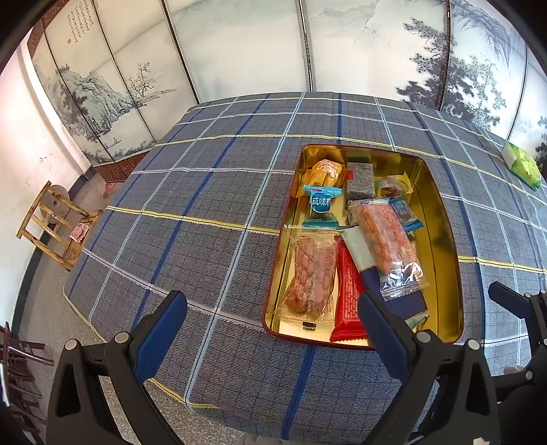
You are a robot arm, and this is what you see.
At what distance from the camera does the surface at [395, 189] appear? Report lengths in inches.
approximately 9.0in

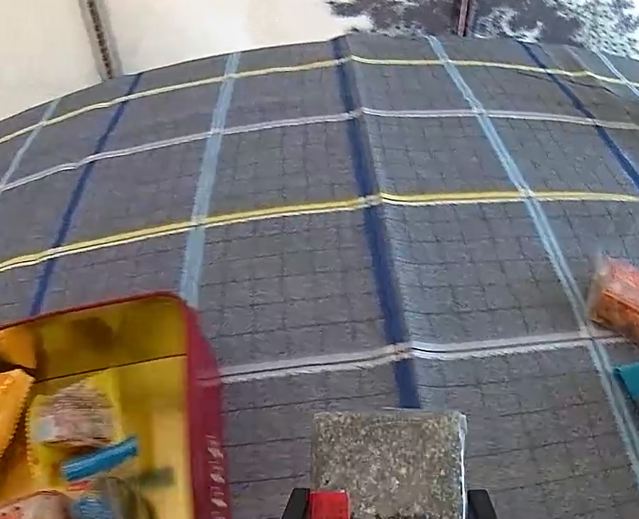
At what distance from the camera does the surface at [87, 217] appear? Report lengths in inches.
approximately 12.7in

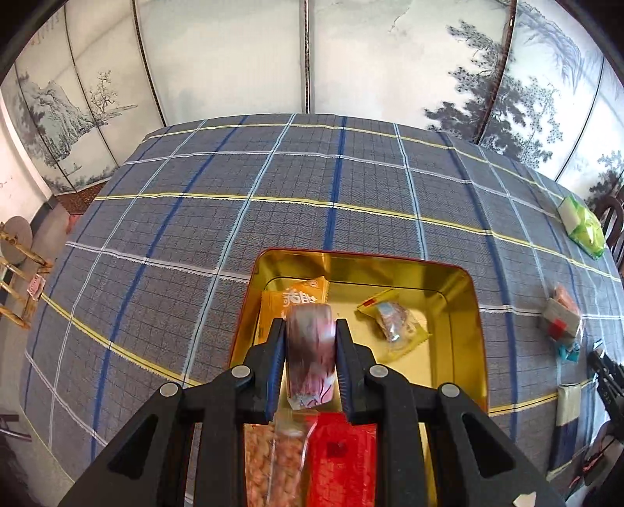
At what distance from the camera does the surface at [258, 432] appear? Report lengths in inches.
approximately 5.2in

